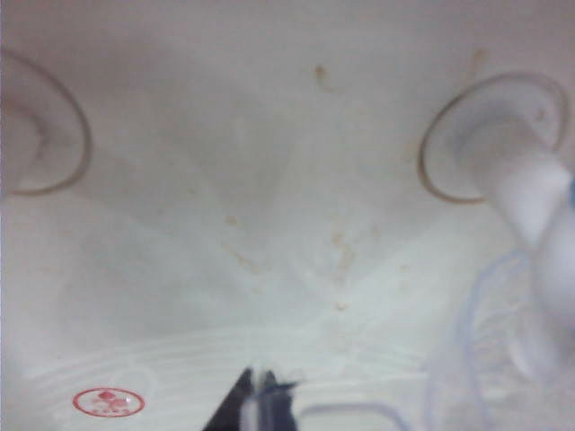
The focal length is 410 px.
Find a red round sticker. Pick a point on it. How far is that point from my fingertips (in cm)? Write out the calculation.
Where the fingertips would meet: pixel (255, 380), depth ≈ 9.5 cm
Red round sticker: pixel (109, 400), depth ≈ 14.8 cm
Forward = object depth − fingertip depth = 14.8 − 9.5 = 5.3 cm
Right of the fingertips ≈ -5.8 cm
Down from the fingertips ≈ 2.9 cm
Straight-line distance = √(forward² + right² + down²) = √(5.3² + (-5.8)² + 2.9²) = 8.4 cm
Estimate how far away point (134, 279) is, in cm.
11.1
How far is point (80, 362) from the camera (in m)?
0.132
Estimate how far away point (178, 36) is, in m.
0.074
